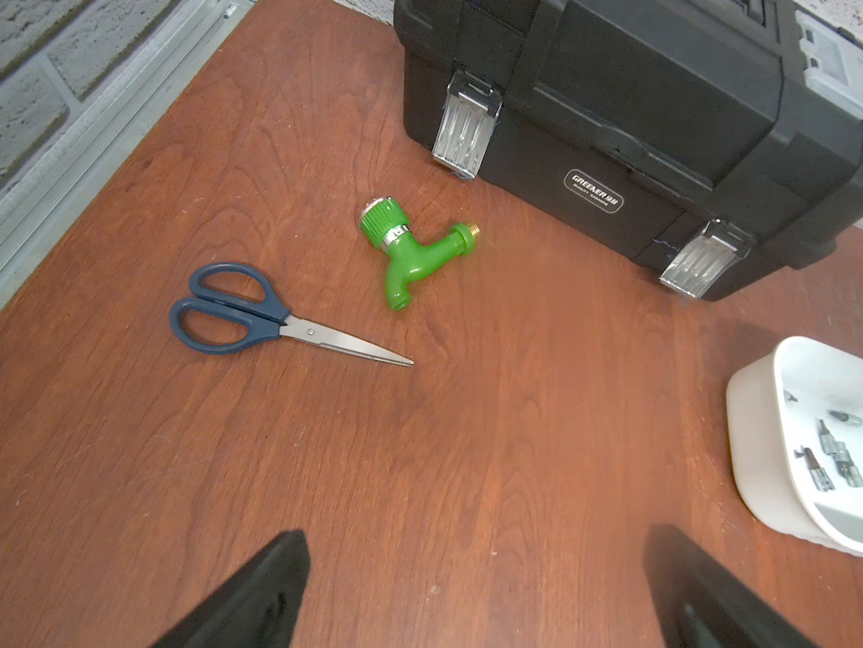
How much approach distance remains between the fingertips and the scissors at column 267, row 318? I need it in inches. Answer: 7.2 inches.
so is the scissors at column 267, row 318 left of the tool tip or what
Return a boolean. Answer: True
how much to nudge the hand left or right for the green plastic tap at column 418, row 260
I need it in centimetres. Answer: Left by 5.1 centimetres.
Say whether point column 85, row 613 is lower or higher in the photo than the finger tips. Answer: Lower.
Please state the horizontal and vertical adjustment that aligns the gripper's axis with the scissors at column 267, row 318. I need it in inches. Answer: Left by 6.2 inches, down by 0.9 inches.
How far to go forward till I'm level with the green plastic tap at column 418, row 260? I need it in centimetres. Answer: 23.3 centimetres.
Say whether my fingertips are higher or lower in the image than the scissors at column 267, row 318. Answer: Lower.
